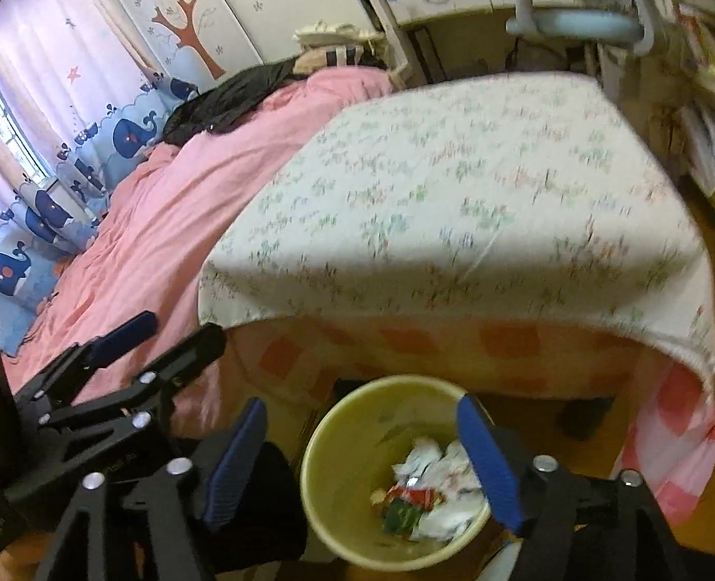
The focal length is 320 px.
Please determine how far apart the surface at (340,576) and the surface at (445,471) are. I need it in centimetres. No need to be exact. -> It comes to 28 centimetres.
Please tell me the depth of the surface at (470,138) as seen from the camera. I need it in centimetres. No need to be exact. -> 32 centimetres from the camera.
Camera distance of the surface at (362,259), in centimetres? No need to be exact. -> The camera is 25 centimetres from the surface at (362,259).
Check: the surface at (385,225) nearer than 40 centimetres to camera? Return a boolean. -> true
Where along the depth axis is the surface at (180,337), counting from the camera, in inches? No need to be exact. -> Roughly 13 inches.
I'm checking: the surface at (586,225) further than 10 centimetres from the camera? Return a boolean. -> true
